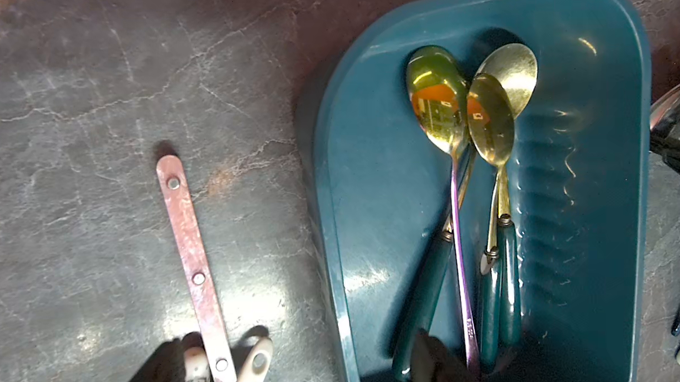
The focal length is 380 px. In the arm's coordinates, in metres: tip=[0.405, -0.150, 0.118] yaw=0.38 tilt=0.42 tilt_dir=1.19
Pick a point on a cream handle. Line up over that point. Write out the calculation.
Cream handle: at (257, 364)
Going straight down, the gripper lands at: (240, 217)
Offset right in the image ≈ 0.006 m
Offset up in the image ≈ -0.076 m
Image right, in the arm's axes = (cos(yaw), sin(yaw)) = (cos(0.38), sin(0.38)) = (0.929, 0.371)
Image up, in the arm's axes = (-sin(yaw), cos(yaw)) = (-0.371, 0.929)
Move = offset right × image right + offset up × image up = 0.006 × (0.929, 0.371) + (-0.076) × (-0.371, 0.929) = (0.034, -0.068) m
Goal = tip + move = (0.405, -0.150) + (0.034, -0.068) = (0.439, -0.218) m
Distance to move = √(0.034² + (-0.068)²) = 0.076 m
Lined up before the move (within 0.02 m)? 0.076 ≥ 0.02, so no
